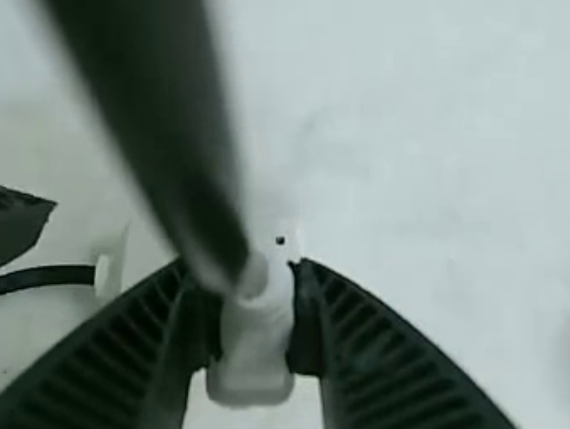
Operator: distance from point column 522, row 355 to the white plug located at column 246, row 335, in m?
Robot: 0.098
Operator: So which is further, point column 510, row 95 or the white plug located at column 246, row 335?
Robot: point column 510, row 95
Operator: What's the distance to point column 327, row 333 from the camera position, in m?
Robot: 0.112
